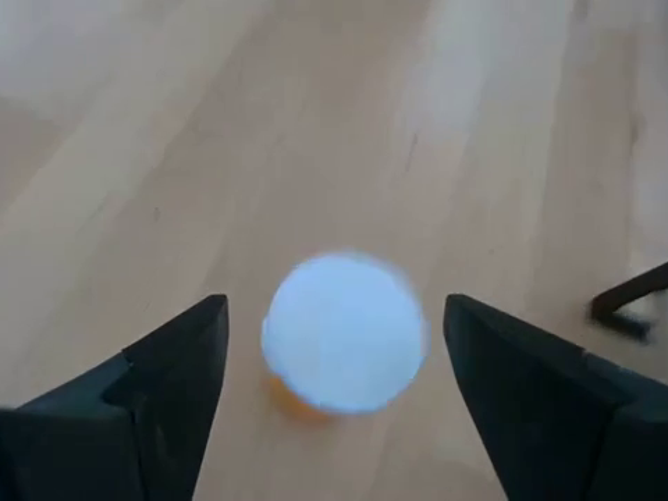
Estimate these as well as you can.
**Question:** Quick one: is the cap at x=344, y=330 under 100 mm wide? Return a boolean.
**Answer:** True

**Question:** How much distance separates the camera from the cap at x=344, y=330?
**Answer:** The camera is 123 mm from the cap at x=344, y=330.

